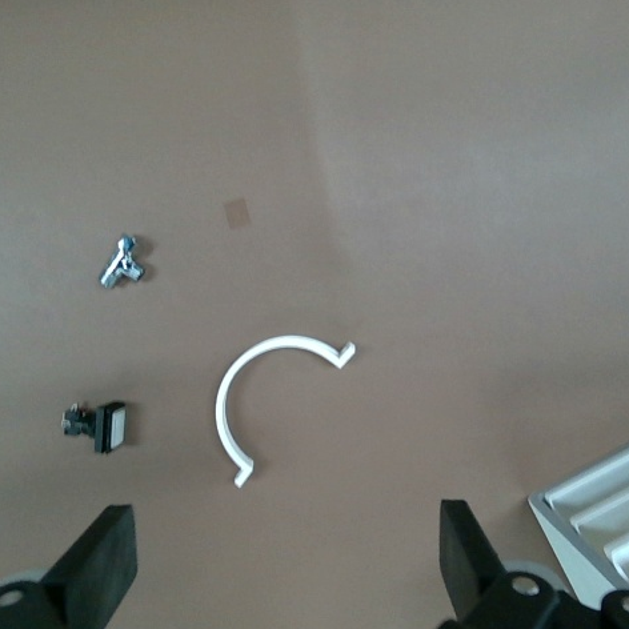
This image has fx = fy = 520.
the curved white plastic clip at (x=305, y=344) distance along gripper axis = 40 centimetres
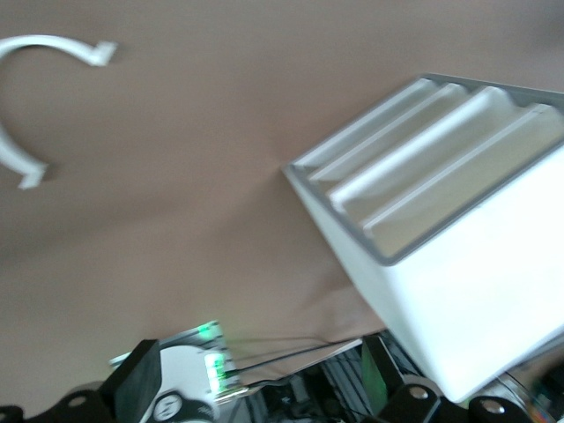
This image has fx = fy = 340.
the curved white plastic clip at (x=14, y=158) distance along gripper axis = 24 centimetres
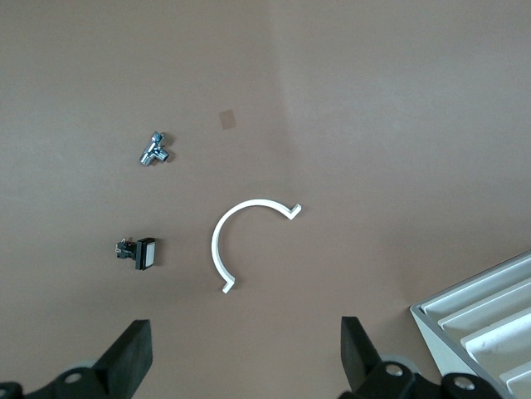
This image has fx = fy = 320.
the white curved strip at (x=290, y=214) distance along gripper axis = 38 centimetres
